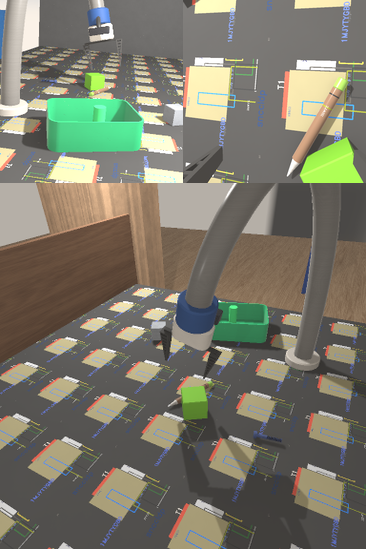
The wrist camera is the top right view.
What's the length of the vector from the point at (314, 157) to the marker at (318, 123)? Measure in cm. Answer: 3.7 cm
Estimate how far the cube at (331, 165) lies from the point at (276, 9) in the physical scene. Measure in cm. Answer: 19.6 cm
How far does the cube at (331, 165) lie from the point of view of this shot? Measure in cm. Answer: 13.2 cm
